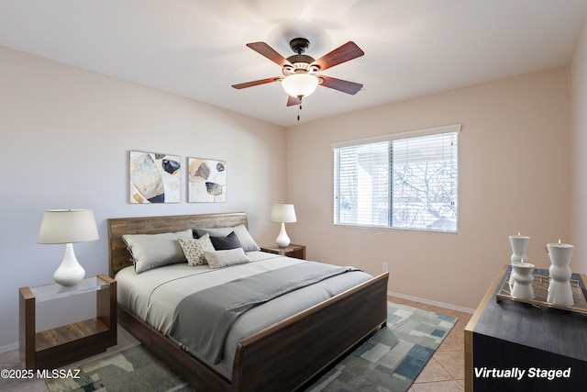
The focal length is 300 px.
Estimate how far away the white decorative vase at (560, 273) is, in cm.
141.3
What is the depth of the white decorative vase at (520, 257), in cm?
180.8
